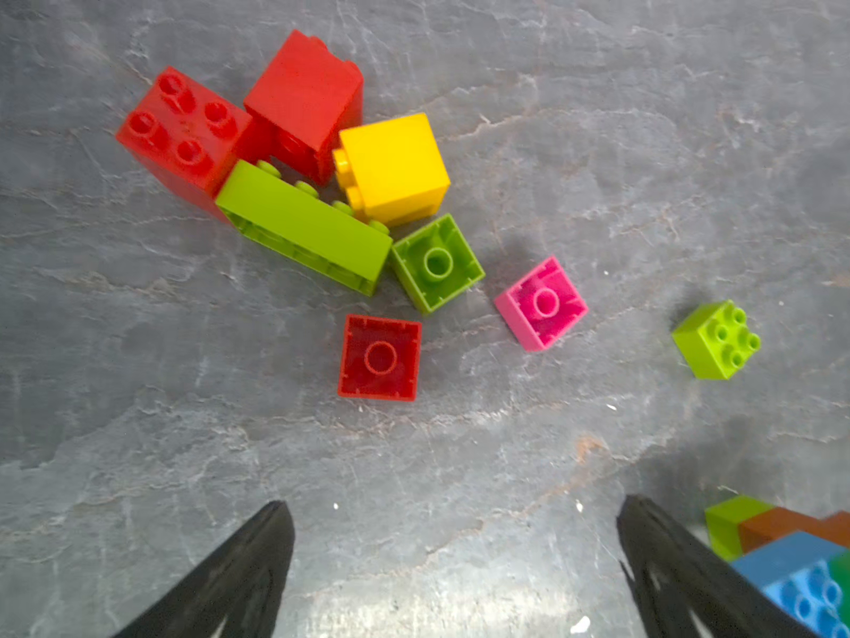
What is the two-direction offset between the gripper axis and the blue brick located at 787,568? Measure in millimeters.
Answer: 144 millimetres right, 70 millimetres down
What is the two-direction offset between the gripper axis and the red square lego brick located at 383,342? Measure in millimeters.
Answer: 29 millimetres left, 13 millimetres up
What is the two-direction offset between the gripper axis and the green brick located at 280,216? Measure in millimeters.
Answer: 66 millimetres left, 60 millimetres up
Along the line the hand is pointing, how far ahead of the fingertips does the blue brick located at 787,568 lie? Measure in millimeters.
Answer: 30 millimetres
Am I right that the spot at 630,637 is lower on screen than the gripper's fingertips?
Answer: yes
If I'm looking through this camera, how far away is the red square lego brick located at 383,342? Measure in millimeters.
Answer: 150 millimetres
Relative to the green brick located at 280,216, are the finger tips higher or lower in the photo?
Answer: lower
